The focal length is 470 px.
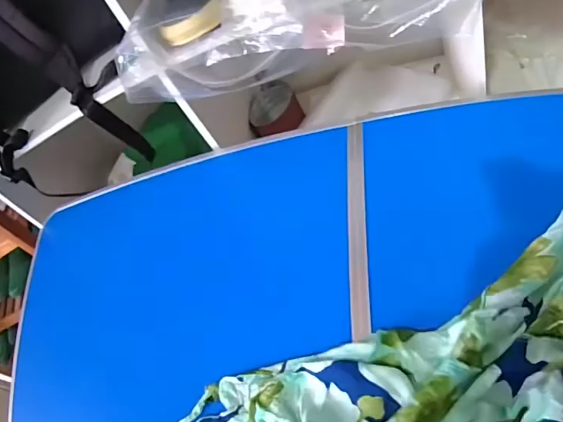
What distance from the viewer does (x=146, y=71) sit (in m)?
0.529

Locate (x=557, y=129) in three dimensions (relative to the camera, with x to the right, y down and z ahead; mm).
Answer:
(316, -111, 487)

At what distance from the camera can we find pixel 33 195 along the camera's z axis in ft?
2.790

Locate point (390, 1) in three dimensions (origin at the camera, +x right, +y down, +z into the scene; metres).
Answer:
(0.103, -0.241, 0.490)

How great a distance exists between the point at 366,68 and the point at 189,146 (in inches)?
15.25

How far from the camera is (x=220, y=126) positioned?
34.47 inches

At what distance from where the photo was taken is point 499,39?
79.9cm

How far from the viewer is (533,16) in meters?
0.754

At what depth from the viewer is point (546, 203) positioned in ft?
1.488

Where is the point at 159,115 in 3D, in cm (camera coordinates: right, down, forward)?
(-24.6, -19.0, 89.2)

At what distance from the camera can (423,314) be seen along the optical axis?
454 mm

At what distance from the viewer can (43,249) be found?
832 mm

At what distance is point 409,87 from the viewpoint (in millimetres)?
872
